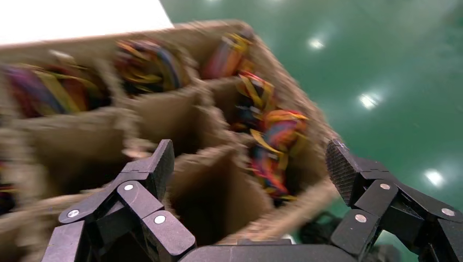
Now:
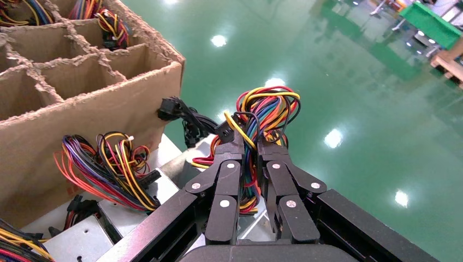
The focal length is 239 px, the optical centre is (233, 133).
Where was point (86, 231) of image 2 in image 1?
out of view
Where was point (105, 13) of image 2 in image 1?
[254, 81]
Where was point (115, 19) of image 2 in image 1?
[265, 91]
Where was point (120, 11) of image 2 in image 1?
[270, 67]
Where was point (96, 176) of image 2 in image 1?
out of view
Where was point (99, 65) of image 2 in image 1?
[234, 157]
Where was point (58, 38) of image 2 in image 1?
[187, 108]
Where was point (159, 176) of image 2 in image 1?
out of view
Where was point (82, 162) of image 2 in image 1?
out of view
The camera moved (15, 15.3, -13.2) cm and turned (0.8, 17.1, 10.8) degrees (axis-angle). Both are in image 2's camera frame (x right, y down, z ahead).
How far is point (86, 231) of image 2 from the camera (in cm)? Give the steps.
Same point in image 1: out of view, so can't triangulate
Depth by eye ≈ 26.1 cm
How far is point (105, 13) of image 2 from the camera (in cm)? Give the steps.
Same point in image 1: (254, 81)
Lens distortion: small
With the camera's turn undone = (254, 81) rotated by (-0.8, -17.1, -10.8) degrees = (172, 87)
Shift in y = 87 − 13 = 74 px
Pixels from centre = 87 − 133 = -46 px
Depth = (focal length × move down − pixels from centre × move ahead) ÷ shift = (239 × 15.3 − (-46) × (-13.2)) ÷ 74 = (3656.7 − 607.2) ÷ 74 = 3049.5 ÷ 74 = 41.2 cm
